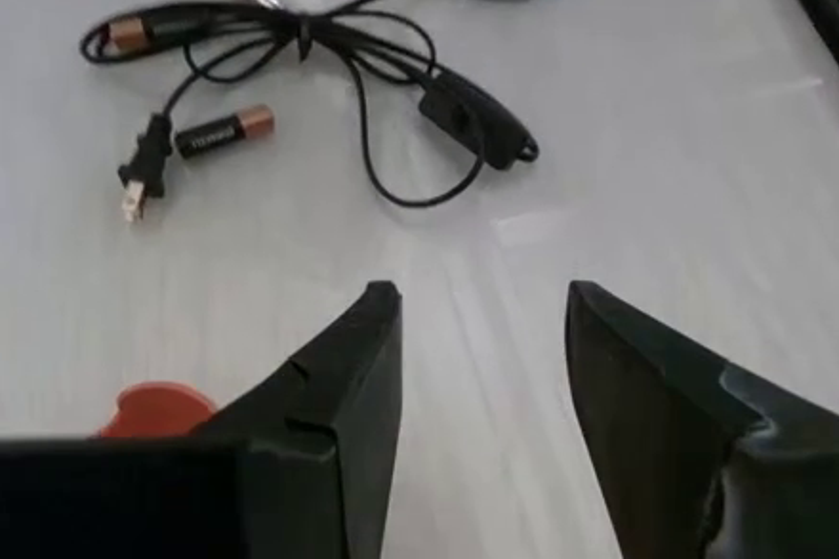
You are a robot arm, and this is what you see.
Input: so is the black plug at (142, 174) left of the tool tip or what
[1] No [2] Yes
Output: [2] Yes
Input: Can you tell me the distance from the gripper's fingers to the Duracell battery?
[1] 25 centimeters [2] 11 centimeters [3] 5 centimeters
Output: [1] 25 centimeters
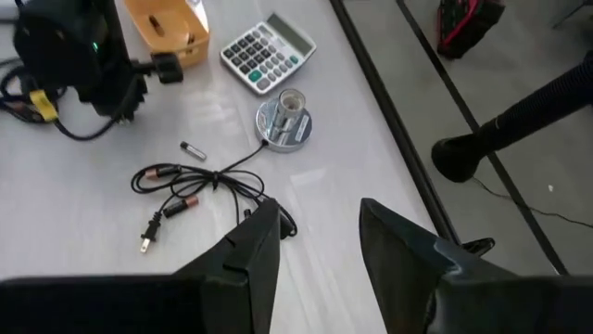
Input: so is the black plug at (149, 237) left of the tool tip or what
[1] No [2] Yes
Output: [2] Yes
